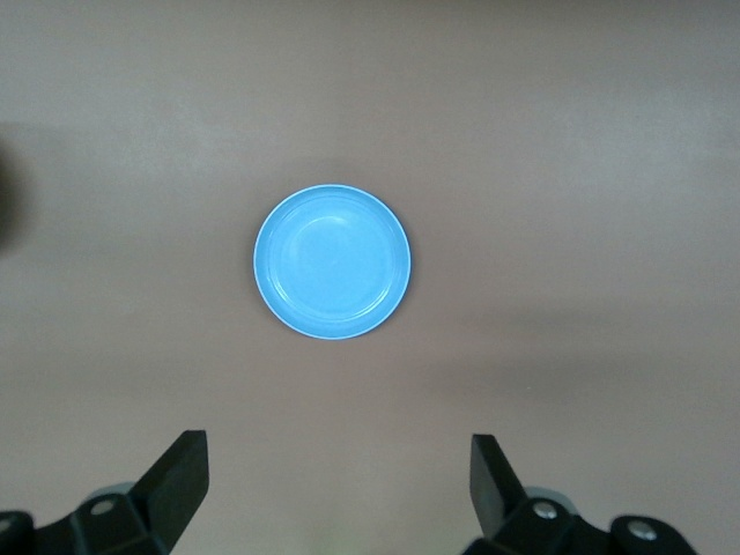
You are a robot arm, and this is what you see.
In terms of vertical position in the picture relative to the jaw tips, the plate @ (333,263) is further up.
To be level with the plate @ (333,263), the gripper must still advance 43.0 cm.
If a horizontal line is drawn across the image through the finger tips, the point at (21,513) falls below it.
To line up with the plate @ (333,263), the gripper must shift left.
